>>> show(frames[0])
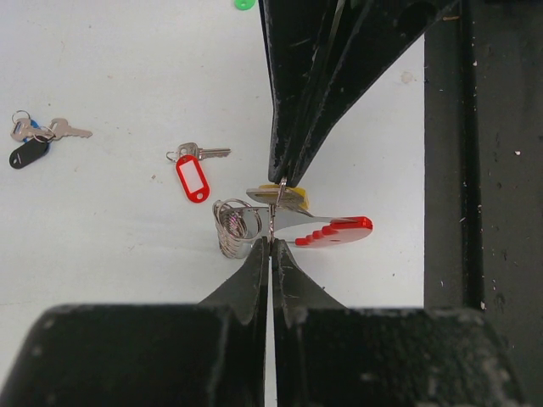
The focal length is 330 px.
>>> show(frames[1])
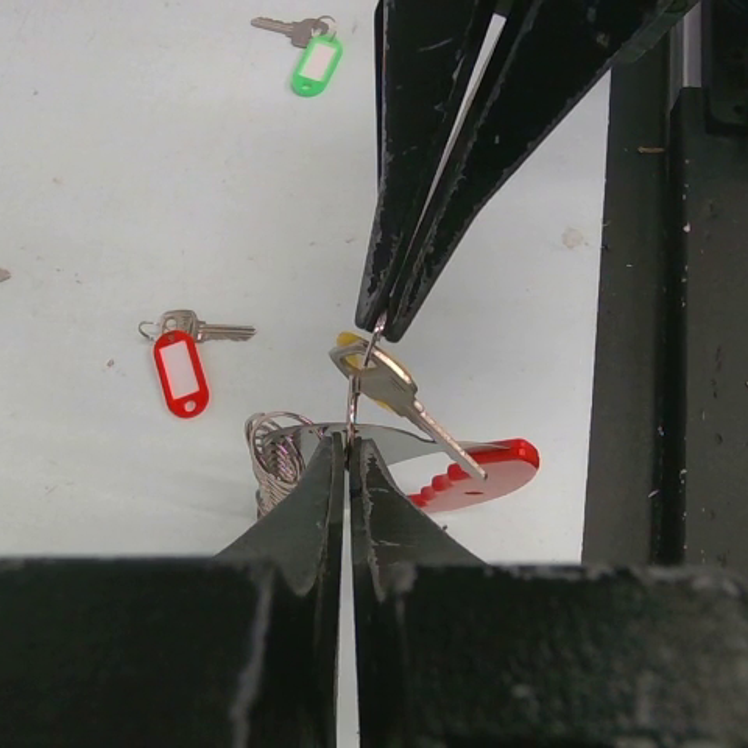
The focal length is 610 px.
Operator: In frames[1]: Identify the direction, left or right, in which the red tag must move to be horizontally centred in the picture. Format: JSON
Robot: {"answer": "right"}
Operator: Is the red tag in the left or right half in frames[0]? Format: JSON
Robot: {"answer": "left"}
